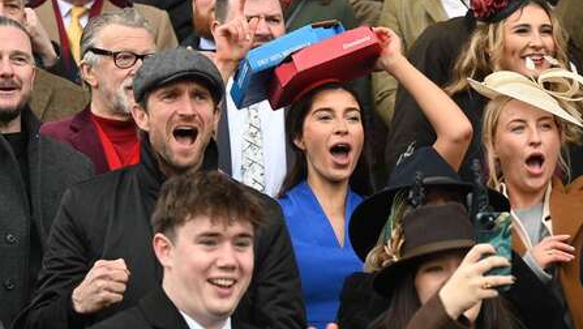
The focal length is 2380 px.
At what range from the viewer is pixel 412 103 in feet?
35.5

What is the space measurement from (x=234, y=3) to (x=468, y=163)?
1474 mm

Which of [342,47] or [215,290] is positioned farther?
[342,47]

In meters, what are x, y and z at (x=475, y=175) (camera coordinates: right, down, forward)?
(0.69, 0.04, 8.89)

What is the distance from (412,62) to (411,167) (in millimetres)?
2124

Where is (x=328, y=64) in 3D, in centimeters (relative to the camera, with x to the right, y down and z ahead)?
(16, -42, 1012)

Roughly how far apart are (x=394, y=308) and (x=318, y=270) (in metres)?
1.23

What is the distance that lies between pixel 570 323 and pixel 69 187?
212 cm

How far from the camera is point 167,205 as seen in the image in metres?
8.21

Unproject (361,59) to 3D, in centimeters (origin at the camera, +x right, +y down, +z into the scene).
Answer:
(30, -45, 1021)

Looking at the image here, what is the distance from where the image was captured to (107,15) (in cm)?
1086

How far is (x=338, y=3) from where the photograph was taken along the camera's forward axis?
12607 millimetres

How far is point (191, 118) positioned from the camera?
9368 millimetres

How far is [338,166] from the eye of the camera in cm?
1008

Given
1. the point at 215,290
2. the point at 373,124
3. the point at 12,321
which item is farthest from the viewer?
the point at 373,124

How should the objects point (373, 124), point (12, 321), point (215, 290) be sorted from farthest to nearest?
point (373, 124), point (12, 321), point (215, 290)

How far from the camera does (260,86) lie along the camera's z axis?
10.2 meters

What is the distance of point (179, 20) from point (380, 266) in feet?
15.3

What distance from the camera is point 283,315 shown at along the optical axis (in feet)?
29.0

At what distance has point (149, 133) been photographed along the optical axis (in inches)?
370

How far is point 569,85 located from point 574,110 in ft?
0.72

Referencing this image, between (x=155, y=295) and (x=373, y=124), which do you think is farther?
(x=373, y=124)

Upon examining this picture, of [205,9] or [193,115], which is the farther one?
[205,9]
